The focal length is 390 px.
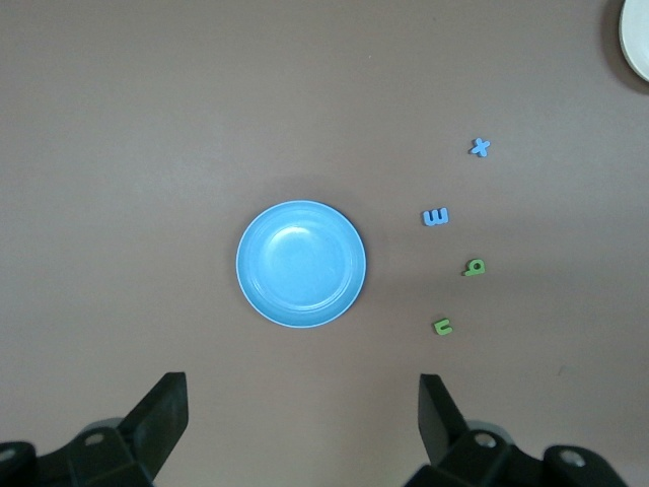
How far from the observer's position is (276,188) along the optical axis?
61.5cm

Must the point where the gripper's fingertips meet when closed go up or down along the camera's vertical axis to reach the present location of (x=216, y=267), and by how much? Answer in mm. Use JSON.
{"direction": "up", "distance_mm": 31}

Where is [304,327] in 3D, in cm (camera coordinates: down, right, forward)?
(12.4, -3.6, 61.3)

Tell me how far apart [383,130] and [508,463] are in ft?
1.843

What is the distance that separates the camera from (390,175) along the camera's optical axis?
0.614 metres

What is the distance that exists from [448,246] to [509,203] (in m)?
0.117

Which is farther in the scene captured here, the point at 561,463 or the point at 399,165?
the point at 399,165

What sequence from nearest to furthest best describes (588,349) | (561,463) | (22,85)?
(561,463), (22,85), (588,349)

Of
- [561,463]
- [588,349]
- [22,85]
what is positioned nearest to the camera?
[561,463]

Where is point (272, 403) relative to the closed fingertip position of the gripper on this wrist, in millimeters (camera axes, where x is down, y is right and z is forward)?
(199, -83, 493)

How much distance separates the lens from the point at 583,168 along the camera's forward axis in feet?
2.024

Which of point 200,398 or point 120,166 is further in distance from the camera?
point 200,398

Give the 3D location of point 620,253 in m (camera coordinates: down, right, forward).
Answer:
(0.009, 0.476, 0.634)

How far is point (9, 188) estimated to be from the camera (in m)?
0.609

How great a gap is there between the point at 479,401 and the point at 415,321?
0.181 metres

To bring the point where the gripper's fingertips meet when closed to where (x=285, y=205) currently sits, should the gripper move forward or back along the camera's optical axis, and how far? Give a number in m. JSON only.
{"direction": "forward", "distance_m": 0.430}

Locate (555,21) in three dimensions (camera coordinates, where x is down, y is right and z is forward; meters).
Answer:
(-0.342, 0.345, 0.590)

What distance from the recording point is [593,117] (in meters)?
0.608

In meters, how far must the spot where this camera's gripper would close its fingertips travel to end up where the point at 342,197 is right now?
0.476

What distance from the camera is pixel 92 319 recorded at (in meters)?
0.636

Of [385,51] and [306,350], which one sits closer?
[385,51]

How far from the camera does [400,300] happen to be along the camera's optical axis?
0.639 metres

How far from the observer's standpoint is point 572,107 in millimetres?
606

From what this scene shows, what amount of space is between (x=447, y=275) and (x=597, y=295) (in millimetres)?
254

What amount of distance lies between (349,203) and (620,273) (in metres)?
0.460

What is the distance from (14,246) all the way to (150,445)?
671mm

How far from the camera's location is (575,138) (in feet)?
2.006
